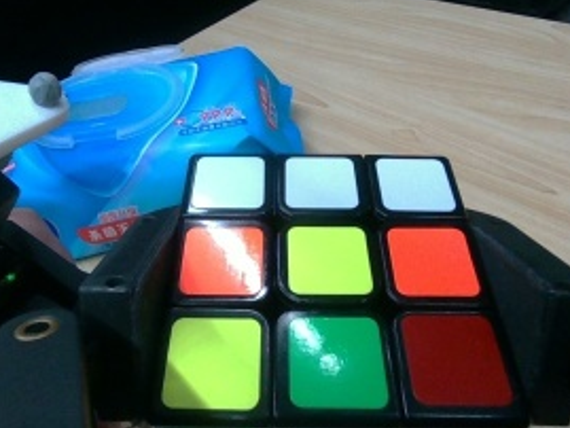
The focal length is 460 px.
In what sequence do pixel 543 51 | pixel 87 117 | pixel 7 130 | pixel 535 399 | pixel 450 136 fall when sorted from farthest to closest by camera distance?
pixel 543 51 > pixel 450 136 > pixel 87 117 > pixel 7 130 > pixel 535 399

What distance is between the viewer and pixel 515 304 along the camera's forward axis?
0.066 metres

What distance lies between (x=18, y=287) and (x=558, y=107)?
33.7cm

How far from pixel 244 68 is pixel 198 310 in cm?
26.5

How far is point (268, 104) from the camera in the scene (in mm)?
297

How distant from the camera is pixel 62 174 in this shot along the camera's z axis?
0.267 meters

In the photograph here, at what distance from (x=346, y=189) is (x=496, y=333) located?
0.034m

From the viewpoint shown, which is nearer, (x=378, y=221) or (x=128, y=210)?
(x=378, y=221)

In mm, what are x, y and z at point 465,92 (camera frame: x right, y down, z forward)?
(135, -91, 350)

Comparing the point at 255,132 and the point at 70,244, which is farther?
the point at 70,244

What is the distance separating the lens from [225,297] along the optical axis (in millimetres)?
69

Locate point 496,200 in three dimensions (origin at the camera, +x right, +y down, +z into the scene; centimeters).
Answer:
(12.3, -0.8, 27.1)

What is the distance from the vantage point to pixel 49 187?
10.50 inches

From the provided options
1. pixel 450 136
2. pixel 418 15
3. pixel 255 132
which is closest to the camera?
pixel 255 132

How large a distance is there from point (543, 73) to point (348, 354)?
36.1cm

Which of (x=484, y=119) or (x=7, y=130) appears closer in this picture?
(x=7, y=130)

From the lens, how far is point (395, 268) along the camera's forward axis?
7.3 cm

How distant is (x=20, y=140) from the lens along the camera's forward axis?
0.301ft

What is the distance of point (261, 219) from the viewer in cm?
7.9

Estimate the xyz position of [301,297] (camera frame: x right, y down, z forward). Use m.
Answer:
(0.002, 0.013, 0.069)

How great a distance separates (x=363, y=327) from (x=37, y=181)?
0.258 metres

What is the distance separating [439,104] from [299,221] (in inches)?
11.80

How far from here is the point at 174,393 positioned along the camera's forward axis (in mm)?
60
